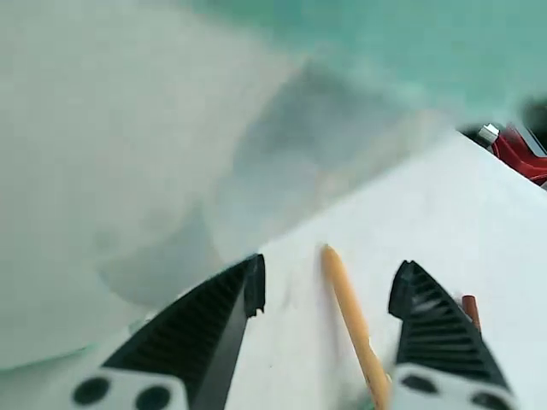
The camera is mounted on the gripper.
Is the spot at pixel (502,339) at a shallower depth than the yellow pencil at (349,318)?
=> no
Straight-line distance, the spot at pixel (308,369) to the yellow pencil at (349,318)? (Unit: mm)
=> 39 mm
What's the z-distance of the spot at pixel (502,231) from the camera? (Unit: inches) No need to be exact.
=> 14 in
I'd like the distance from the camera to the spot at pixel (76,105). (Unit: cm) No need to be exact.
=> 24 cm
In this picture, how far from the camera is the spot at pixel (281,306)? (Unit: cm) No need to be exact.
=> 23 cm
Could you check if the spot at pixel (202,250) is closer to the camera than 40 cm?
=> yes
